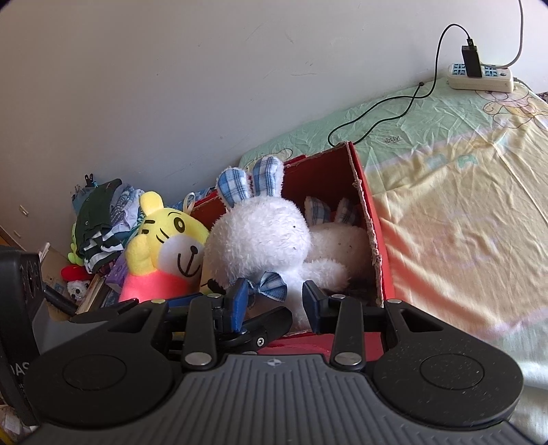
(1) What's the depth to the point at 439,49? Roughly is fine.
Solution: 411 millimetres.
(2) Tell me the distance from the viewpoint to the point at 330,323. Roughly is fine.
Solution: 96 millimetres.
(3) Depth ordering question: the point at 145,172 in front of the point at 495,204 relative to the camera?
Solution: No.
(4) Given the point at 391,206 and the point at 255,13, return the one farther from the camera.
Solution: The point at 255,13.
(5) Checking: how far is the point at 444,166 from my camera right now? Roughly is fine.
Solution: 308 millimetres.
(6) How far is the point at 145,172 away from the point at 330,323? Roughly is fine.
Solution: 845 millimetres.
